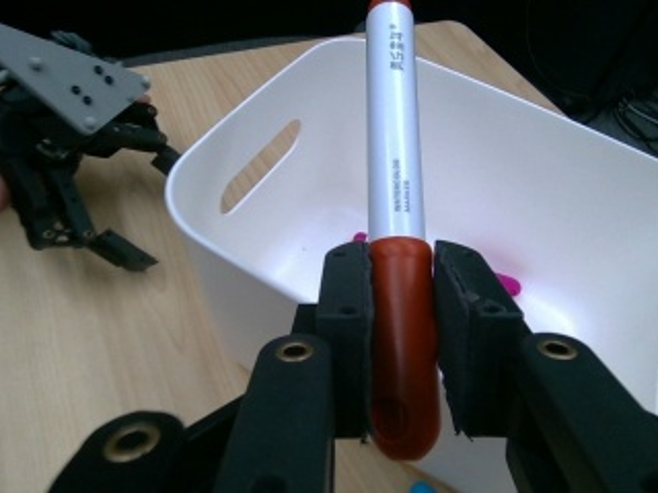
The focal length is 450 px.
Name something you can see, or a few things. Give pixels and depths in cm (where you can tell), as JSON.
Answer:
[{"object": "white bin", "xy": [587, 194], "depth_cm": 27.1}, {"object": "red marker", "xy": [393, 185]}]

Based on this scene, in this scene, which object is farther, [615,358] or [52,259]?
[52,259]

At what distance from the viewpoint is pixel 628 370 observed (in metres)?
0.259

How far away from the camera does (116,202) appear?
37.2 centimetres

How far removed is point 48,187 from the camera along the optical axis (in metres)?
0.292

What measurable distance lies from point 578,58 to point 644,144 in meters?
0.448

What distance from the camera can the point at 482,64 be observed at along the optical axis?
0.549 metres

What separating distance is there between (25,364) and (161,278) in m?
0.094

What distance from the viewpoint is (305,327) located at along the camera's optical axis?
0.083m

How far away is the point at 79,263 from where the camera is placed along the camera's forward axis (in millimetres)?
333

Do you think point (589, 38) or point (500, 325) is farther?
point (589, 38)

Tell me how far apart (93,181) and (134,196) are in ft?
0.118

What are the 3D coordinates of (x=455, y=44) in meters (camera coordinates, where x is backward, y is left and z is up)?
(-0.572, -0.166, 0.265)

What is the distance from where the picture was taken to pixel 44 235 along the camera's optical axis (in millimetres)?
279

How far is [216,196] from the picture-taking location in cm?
23.2

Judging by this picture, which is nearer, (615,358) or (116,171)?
(615,358)

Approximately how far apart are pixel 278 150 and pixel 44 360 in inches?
9.76

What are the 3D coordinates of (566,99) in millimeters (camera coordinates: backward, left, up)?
(-1599, -888, 550)
